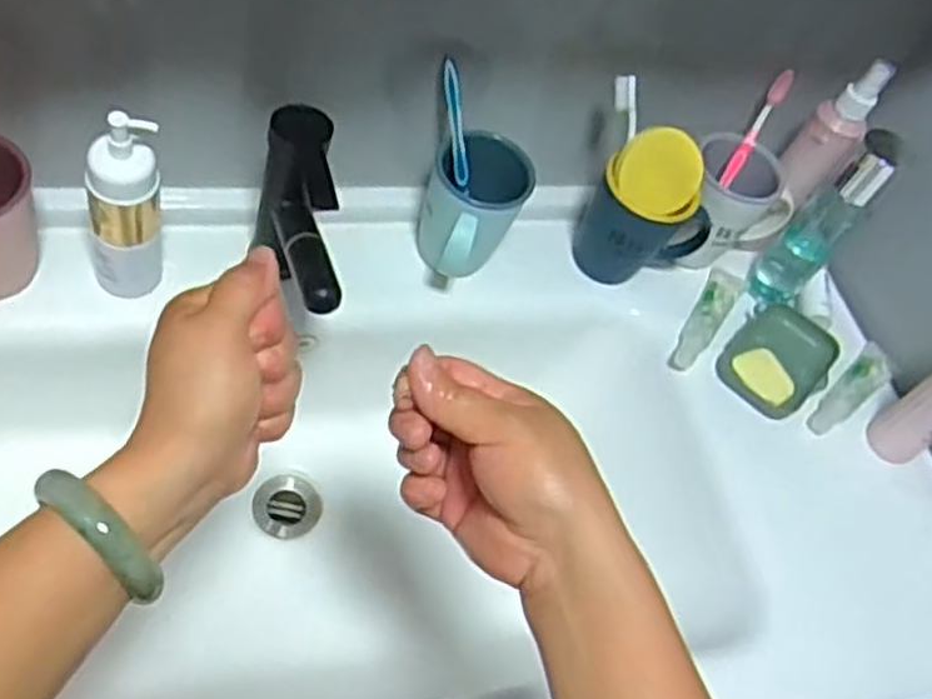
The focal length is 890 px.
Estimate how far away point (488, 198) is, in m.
0.718
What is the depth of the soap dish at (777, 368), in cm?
80.8
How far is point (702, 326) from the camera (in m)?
0.824
